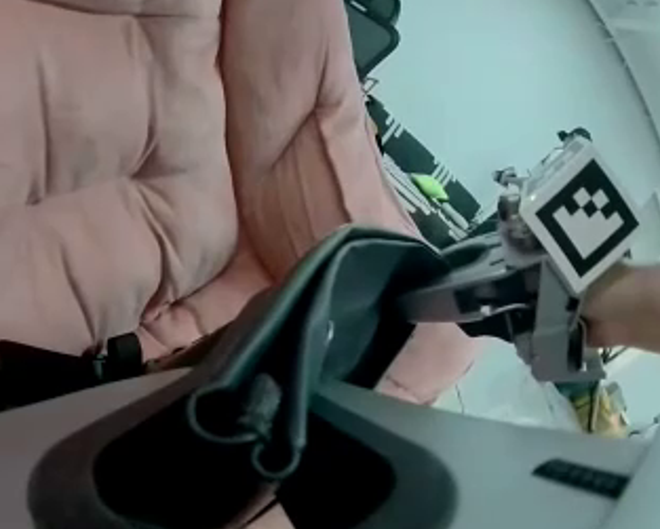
Operator: what's the real distance the spot at pixel (17, 203) to the spot at pixel (469, 53)
(Unit: centimeters) No need to be exact.
Robot: 312
Operator: Next: the spot at pixel (17, 203) or the spot at pixel (348, 194), which is closer to the camera?
Robot: spot at pixel (17, 203)
Operator: what is distance of the spot at pixel (161, 112) to the camera
(Unit: centimeters) No need to be exact.
Robot: 23
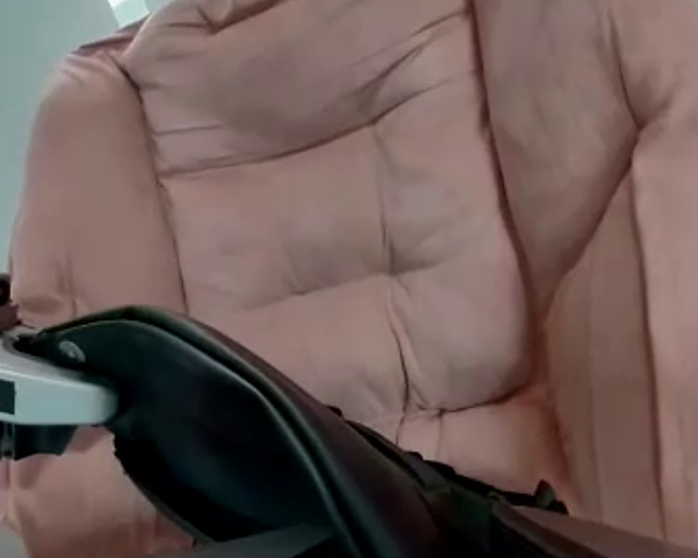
Operator: what's the real distance the spot at pixel (182, 246) to the spot at pixel (665, 98)
(Unit: centimeters) No need to be exact.
Robot: 42
Operator: Next: the spot at pixel (419, 311) or the spot at pixel (182, 246), which is closer to the camera?
Robot: spot at pixel (419, 311)
Operator: what is distance of the spot at pixel (696, 146) to the camera
(Unit: centimeters) No need to be exact.
Robot: 10
